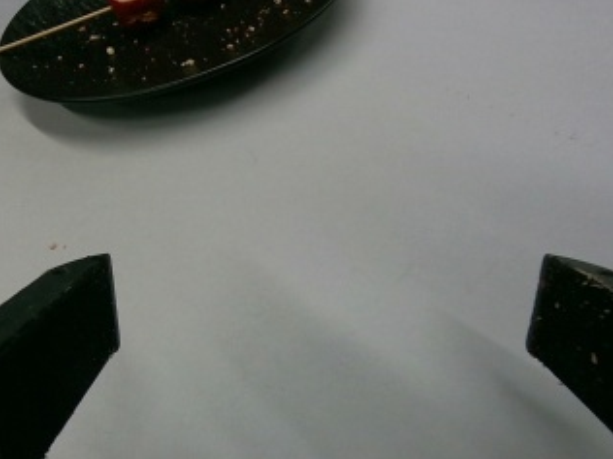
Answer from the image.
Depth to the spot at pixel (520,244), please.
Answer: approximately 13.3cm
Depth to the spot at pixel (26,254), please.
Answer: approximately 16.2cm
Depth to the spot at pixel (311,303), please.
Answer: approximately 13.2cm
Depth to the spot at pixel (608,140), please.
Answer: approximately 15.2cm
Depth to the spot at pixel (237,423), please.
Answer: approximately 11.4cm
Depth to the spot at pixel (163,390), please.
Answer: approximately 12.2cm
